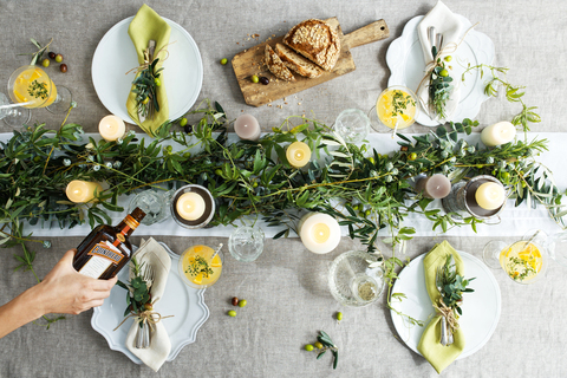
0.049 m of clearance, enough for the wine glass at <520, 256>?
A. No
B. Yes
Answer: A
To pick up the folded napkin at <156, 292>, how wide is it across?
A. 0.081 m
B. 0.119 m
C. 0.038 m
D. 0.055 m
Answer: A
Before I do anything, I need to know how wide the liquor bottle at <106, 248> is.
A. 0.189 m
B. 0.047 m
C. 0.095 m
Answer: C
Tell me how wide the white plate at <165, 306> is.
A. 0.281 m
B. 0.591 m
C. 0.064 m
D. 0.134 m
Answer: A
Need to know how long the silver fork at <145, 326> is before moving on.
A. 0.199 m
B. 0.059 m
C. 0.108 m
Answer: A
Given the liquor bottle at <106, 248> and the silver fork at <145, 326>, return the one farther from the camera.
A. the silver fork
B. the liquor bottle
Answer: A
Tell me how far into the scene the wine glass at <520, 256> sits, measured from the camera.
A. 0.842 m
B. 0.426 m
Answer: A
